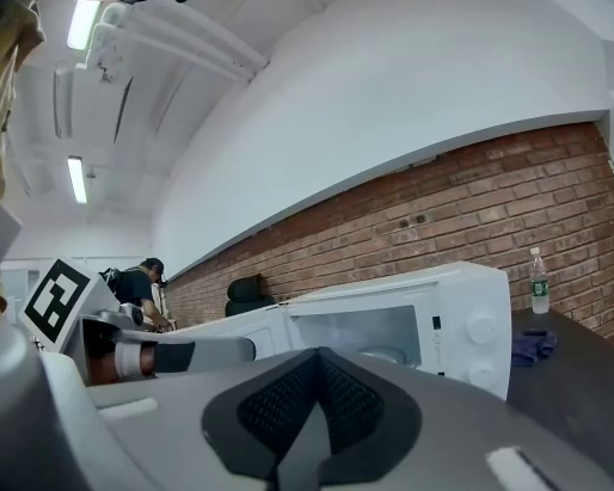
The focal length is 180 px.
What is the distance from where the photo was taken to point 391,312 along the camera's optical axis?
51.6cm

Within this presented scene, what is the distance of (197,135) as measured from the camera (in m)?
1.922

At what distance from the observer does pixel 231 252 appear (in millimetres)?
1496

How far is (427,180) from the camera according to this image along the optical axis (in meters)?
0.644

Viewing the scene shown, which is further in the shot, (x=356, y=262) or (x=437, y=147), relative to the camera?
(x=356, y=262)

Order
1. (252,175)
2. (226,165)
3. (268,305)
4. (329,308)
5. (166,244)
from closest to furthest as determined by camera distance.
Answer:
(329,308) < (268,305) < (252,175) < (226,165) < (166,244)

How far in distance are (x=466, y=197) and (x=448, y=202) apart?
0.075 metres

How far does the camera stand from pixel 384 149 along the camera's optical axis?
25.07 inches

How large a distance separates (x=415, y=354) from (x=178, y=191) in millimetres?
2908

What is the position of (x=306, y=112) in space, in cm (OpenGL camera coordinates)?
(-1.4, 72.6, -88.2)

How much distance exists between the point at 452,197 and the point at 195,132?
2813 mm

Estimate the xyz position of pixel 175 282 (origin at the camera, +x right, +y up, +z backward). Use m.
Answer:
(-2.242, -0.583, -2.681)

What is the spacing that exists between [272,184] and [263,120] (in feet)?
1.745

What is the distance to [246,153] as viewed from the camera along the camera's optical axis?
119.3 cm

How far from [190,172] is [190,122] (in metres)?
0.685

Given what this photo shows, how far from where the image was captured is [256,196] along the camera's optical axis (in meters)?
1.097

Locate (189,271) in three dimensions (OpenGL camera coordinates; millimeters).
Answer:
(-1567, -323, -2181)

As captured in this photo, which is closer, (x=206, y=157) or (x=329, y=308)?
(x=329, y=308)

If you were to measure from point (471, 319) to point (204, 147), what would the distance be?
91.61 inches

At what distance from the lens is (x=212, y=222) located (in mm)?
1466

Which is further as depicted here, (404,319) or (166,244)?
(166,244)

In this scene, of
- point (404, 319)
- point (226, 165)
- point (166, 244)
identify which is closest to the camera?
point (404, 319)

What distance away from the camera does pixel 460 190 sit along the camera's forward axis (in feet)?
1.849
